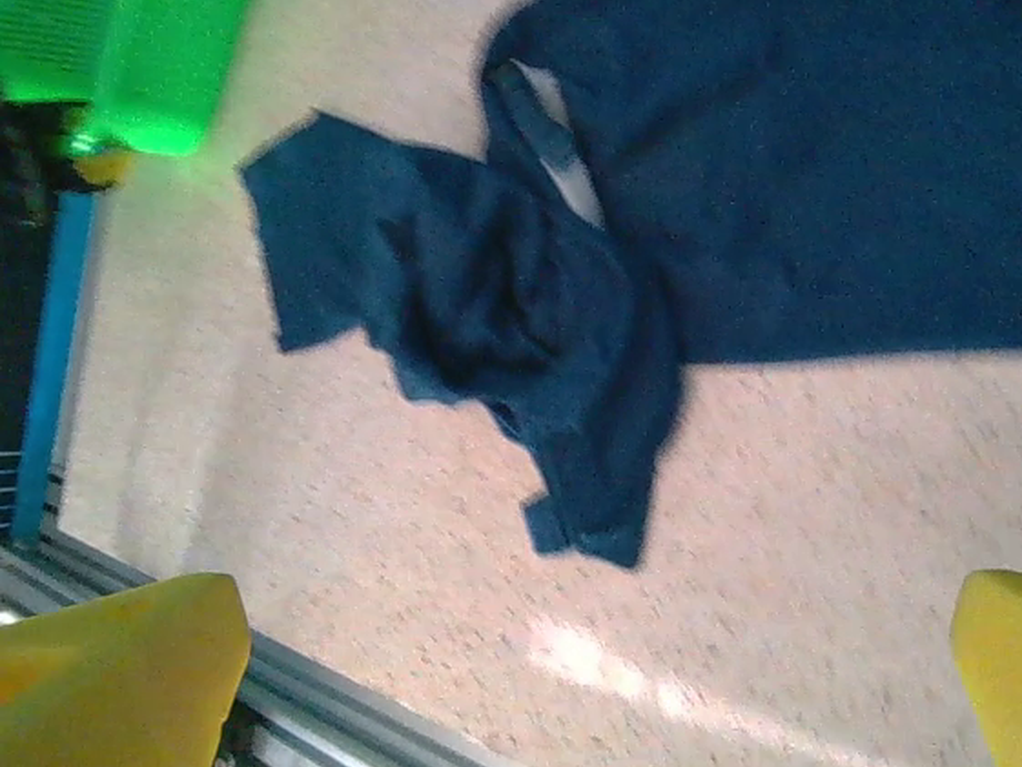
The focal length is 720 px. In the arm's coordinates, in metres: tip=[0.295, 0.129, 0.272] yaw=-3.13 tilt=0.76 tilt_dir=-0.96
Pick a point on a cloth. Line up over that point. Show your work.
Cloth: at (857, 124)
Spot straight below the gripper: (868, 490)
Offset right in the image: about 0.007 m
Offset up in the image: about 0.168 m
Image right, in the arm's axes = (cos(yaw), sin(yaw)) = (cos(-3.13), sin(-3.13)) = (-1.000, -0.012)
Image up, in the arm's axes = (-sin(yaw), cos(yaw)) = (0.012, -1.000)
Move = offset right * image right + offset up * image up = 0.007 * (-1.000, -0.012) + 0.168 * (0.012, -1.000) = (-0.005, -0.168) m
Goal = tip + move = (0.295, 0.129) + (-0.005, -0.168) = (0.290, -0.039) m
Distance to move = sqrt((-0.005)^2 + (-0.168)^2) = 0.168 m
Lined up already (within 0.02 m)? 0.168 >= 0.02, so no
